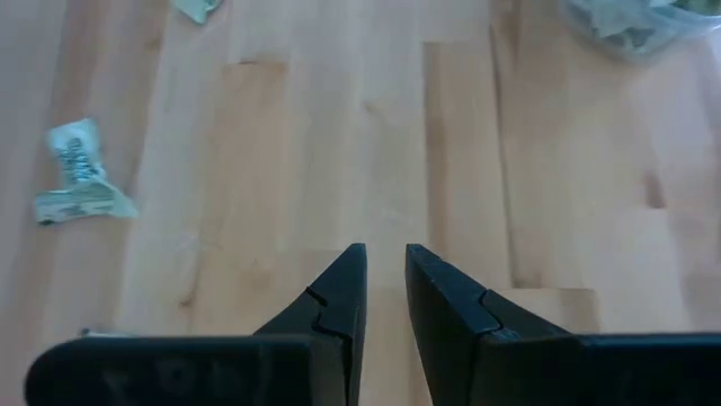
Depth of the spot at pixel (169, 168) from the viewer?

Estimated at 8.9 inches.

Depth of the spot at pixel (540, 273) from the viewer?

Estimated at 7.7 inches.

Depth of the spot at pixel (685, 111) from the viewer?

Estimated at 8.4 inches.

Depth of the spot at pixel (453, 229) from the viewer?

Estimated at 8.1 inches.

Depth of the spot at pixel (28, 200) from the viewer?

Estimated at 8.9 inches.

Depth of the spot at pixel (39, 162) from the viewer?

Estimated at 9.2 inches.

